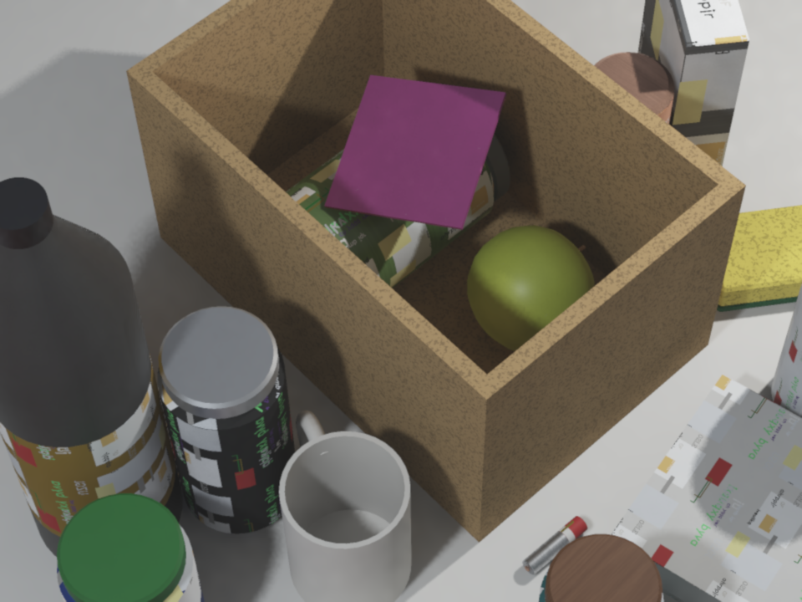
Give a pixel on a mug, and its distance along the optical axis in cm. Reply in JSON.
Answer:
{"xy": [346, 509], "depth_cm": 114.1}

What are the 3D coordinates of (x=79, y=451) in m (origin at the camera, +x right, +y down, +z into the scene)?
(-0.168, 0.079, 1.000)

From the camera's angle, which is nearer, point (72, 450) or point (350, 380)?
point (72, 450)

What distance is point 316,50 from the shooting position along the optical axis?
1221 millimetres

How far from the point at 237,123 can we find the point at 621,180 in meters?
0.25

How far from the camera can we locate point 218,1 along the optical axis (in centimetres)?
136.3

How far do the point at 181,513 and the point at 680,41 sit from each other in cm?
40.8

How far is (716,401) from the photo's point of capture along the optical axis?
114.7 centimetres

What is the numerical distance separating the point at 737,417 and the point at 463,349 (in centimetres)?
17.7

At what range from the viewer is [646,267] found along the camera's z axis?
1033mm

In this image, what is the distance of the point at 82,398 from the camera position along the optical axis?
3.146ft

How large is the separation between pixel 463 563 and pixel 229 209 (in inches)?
9.79

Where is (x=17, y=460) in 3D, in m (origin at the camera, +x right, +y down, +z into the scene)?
(-0.207, 0.086, 1.032)

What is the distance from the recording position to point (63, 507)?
1055mm

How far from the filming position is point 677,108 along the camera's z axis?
116.7cm

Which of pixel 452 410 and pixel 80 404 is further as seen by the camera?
pixel 452 410

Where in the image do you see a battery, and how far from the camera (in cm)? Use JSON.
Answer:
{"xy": [554, 545], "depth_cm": 112.0}

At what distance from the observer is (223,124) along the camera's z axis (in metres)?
1.20

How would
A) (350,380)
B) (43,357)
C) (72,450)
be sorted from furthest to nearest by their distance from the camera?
(350,380) → (72,450) → (43,357)
